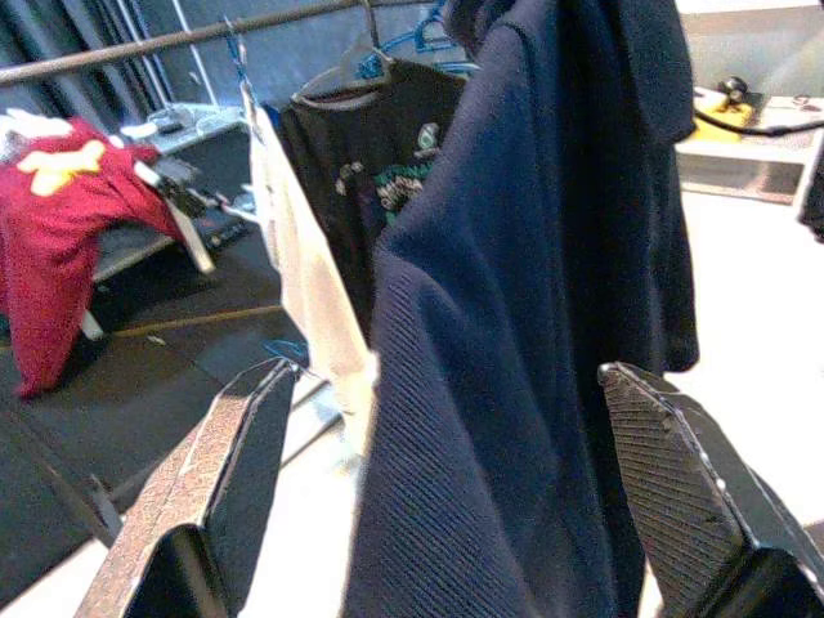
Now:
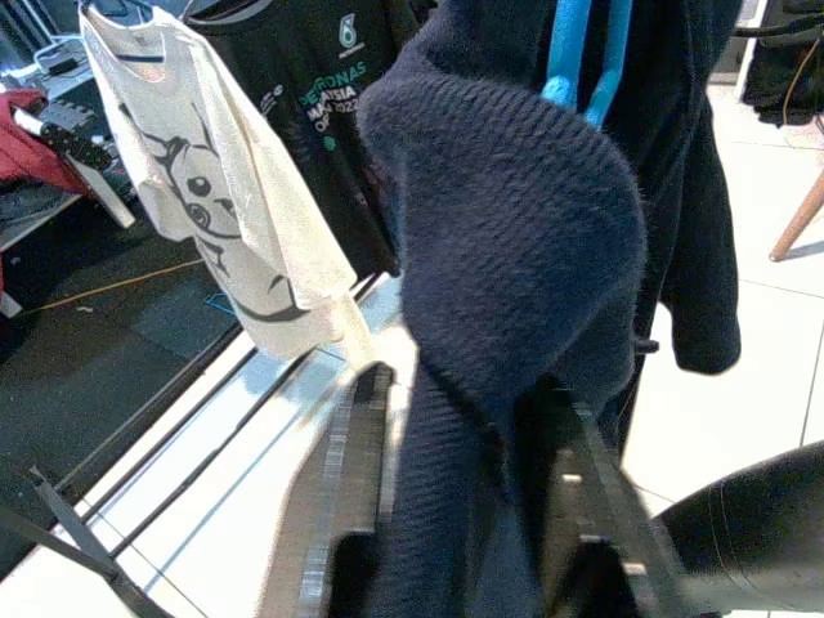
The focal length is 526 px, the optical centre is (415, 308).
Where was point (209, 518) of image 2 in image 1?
hidden
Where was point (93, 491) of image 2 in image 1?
[136, 506]
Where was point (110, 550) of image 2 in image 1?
hidden
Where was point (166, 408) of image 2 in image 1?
hidden
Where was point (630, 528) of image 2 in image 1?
on the gripper
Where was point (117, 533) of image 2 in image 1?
hidden
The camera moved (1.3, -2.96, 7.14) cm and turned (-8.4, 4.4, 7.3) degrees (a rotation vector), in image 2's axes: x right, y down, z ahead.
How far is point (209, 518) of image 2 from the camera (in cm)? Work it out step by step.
Match in image 1: hidden, so can't triangulate
Estimated depth ≈ 96.1 cm
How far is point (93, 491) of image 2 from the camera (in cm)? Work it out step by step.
Match in image 1: (136, 506)
Lens distortion: small
With the camera's turn undone = (136, 506) rotated by (8.4, -4.4, -7.3) degrees = (120, 464)
Shift in x = 120 - 93 = 27 px
Pixels from centre = 120 - 415 = -295 px
Depth = (focal length * move right - pixels from centre * move ahead) / shift = (526 * 1.3 - (-295) * 7.14) / 27 = (683.8 - (-2106.3)) / 27 = 2790.1 / 27 = 103.3 cm
